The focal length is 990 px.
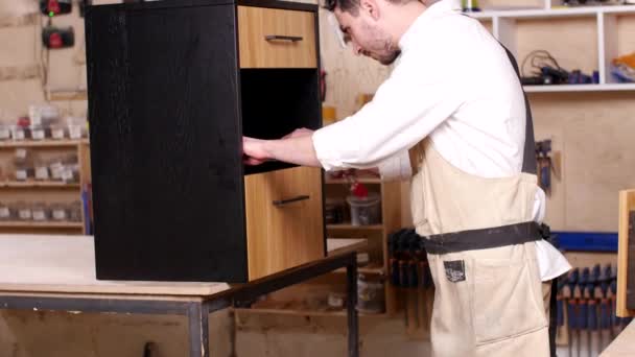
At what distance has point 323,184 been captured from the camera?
3.04 metres

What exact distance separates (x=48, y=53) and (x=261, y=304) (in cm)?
210

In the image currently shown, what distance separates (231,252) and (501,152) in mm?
735

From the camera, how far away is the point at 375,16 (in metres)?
2.50

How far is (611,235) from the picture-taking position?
4887 millimetres

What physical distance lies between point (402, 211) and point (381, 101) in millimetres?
3117

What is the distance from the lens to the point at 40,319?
617 centimetres

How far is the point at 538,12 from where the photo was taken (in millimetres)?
4668

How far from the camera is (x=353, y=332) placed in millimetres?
3467

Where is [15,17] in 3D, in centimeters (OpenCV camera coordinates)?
(-191, -102, 630)

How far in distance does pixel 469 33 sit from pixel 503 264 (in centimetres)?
57

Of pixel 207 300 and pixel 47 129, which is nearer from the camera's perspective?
pixel 207 300

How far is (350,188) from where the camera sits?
539 cm

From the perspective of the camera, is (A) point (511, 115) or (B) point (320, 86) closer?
(A) point (511, 115)

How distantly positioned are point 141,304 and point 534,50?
2943 millimetres

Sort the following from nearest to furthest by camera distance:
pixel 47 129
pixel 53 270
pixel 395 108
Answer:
pixel 395 108, pixel 53 270, pixel 47 129

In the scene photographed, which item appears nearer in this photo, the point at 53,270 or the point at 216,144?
the point at 216,144

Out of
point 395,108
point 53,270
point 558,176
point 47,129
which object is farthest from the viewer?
point 47,129

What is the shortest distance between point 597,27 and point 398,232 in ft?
4.70

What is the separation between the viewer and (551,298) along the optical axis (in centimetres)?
271

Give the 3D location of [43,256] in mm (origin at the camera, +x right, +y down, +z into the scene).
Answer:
(-938, 266, 3402)

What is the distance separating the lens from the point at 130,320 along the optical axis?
6.04 m

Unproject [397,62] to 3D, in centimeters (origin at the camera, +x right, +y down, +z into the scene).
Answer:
(21, -30, 258)
